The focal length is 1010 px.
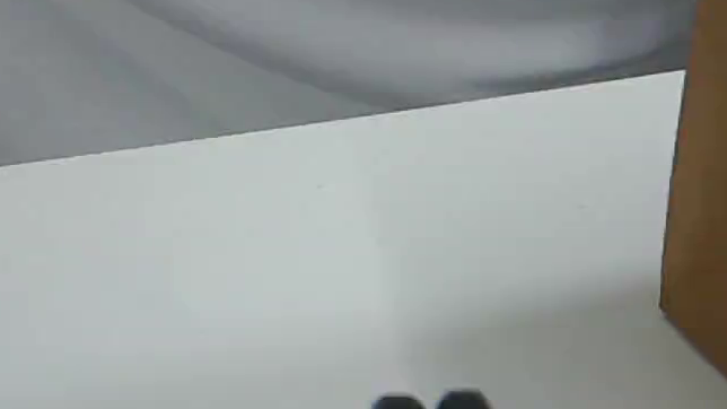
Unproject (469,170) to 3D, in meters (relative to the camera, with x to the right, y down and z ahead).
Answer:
(0.062, -0.020, 0.590)

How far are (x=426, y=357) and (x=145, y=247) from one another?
0.601 ft

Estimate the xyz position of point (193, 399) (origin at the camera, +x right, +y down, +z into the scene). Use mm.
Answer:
(-71, 81, 428)

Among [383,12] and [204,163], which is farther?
[383,12]

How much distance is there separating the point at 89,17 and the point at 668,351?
0.912 metres

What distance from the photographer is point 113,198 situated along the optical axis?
23.63 inches

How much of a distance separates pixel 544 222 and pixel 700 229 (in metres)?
0.133

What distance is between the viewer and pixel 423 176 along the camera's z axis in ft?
1.925

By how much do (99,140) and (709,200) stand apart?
963 millimetres

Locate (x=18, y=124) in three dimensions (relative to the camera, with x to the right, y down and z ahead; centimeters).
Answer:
(-40.1, -9.2, 121.5)

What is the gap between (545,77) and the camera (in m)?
1.311

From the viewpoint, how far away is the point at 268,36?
1218 millimetres

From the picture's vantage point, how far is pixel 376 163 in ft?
2.003

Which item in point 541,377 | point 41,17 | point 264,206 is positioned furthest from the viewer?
point 41,17

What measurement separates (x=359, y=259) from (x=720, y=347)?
7.29 inches

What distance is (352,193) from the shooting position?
0.578 metres

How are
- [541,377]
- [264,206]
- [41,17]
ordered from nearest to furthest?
1. [541,377]
2. [264,206]
3. [41,17]

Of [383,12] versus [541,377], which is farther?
[383,12]

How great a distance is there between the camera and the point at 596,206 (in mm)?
538

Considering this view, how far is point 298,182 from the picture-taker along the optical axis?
0.596 metres

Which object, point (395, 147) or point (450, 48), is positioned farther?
point (450, 48)

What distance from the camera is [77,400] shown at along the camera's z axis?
1.430 ft

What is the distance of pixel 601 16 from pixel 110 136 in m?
0.626
